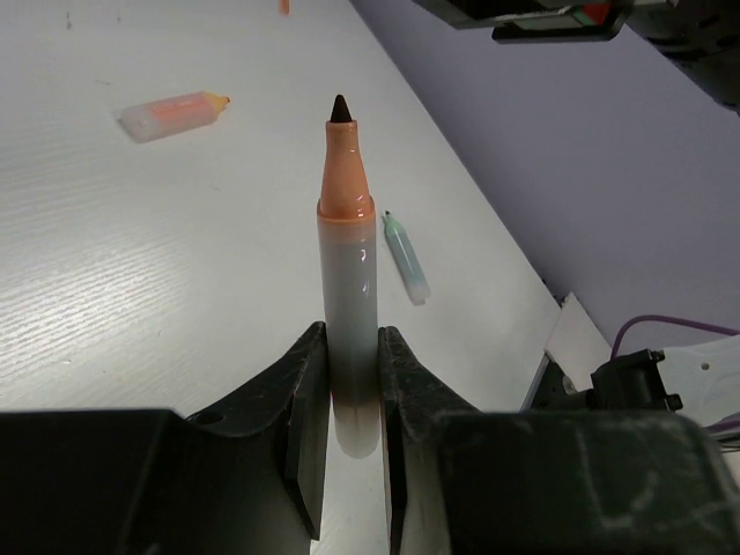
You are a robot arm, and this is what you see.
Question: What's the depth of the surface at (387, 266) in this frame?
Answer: 0.456 meters

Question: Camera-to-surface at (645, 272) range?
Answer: 0.671 meters

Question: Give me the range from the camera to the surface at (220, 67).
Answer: 0.422 meters

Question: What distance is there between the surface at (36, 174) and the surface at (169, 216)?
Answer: 0.079 meters

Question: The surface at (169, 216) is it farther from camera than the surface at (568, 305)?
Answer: No

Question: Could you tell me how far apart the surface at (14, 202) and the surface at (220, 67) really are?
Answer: 0.237 meters

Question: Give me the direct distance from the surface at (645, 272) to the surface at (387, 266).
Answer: 0.448 meters

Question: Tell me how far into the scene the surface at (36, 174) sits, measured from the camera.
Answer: 0.271 meters

